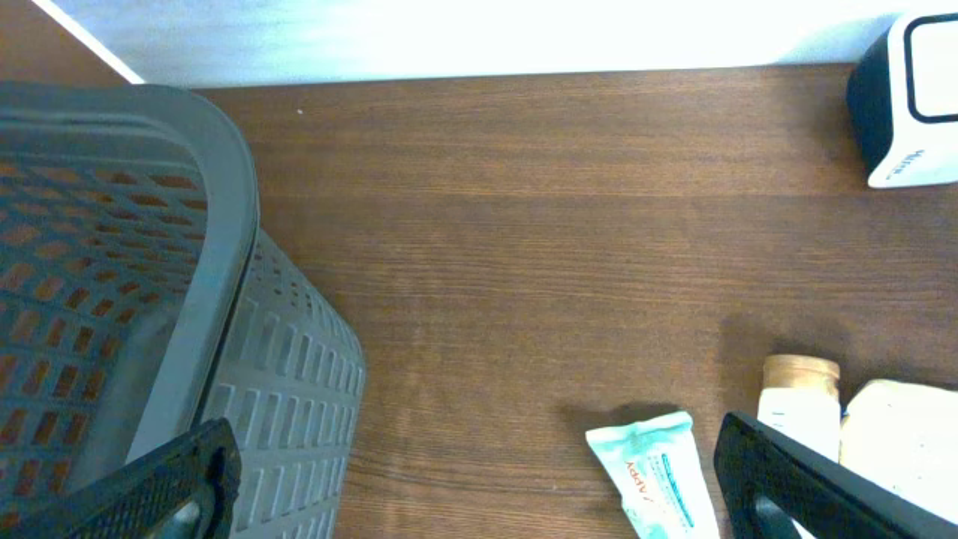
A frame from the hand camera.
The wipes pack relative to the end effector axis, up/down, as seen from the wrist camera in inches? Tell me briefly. Looks like 8.2 inches down.
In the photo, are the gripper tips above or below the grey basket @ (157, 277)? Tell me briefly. In the photo, the gripper tips are below the grey basket @ (157, 277).
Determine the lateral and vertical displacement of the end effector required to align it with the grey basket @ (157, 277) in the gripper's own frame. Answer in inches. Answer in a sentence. You'd move 11.4 inches left and 4.9 inches down.
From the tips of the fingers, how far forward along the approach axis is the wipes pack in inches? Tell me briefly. Approximately 7.5 inches.
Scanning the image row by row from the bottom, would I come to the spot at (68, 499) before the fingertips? Yep.
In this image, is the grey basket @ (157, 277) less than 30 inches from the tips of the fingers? Yep
